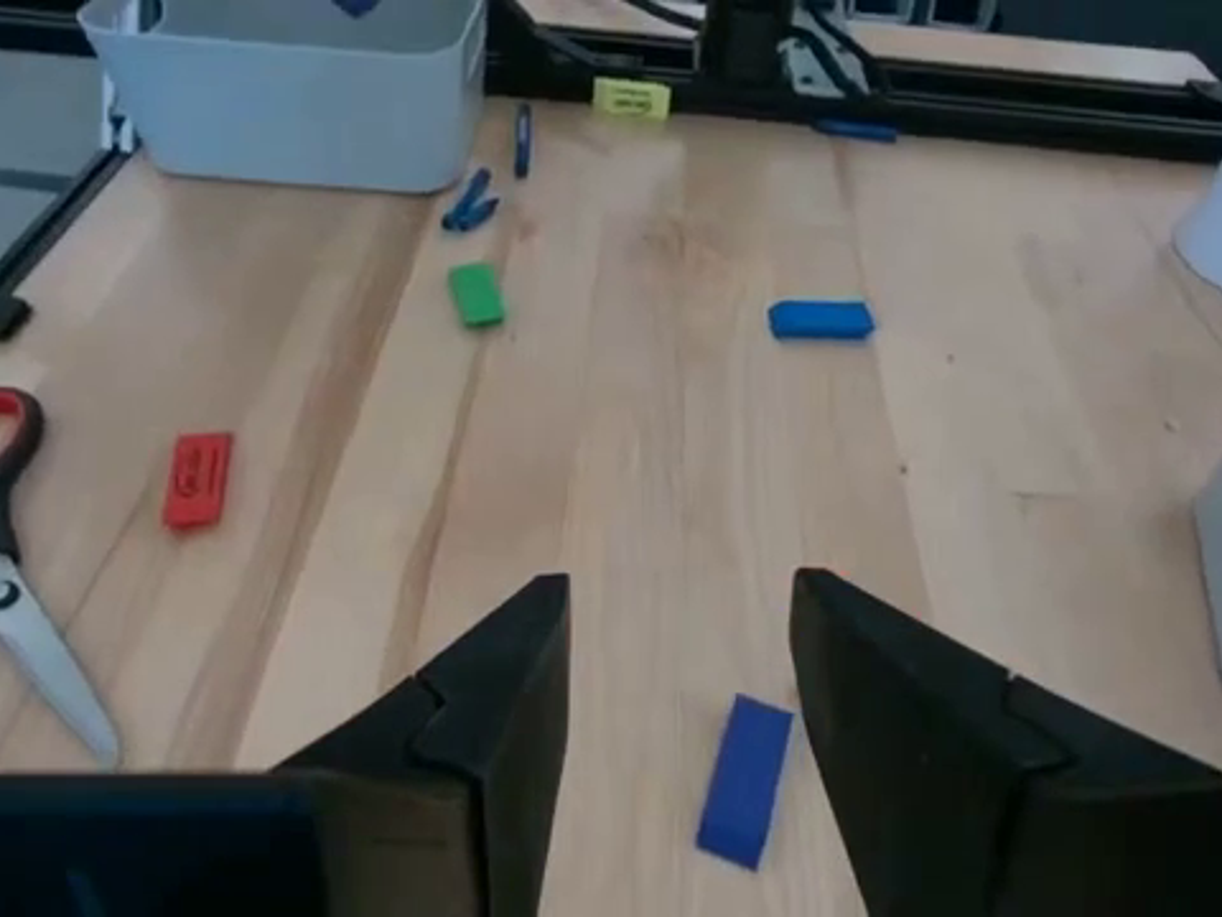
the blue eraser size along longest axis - 2 in.
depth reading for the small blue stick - 18 in.
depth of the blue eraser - 10 in.
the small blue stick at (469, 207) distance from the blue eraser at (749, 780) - 13 in.
